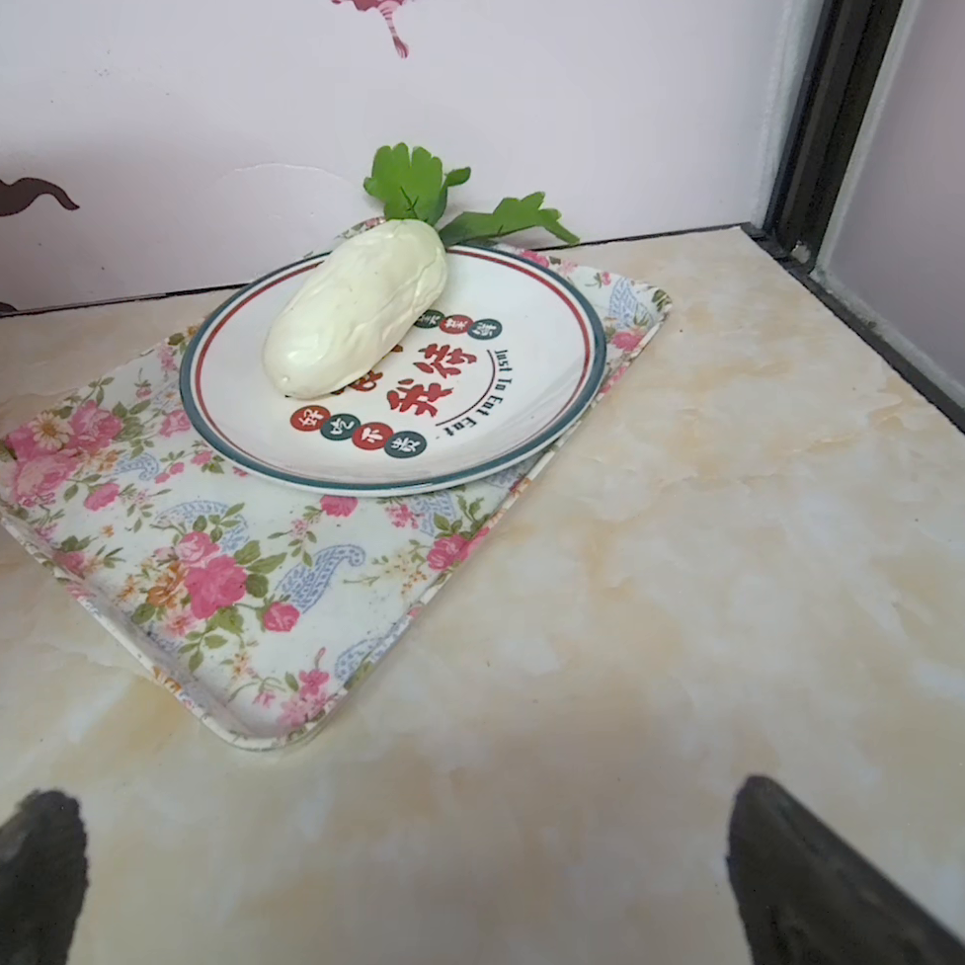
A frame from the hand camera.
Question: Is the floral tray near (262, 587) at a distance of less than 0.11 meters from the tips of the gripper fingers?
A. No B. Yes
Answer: A

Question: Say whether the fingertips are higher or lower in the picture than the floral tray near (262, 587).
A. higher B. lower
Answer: B

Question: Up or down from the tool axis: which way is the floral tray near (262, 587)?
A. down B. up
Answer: A

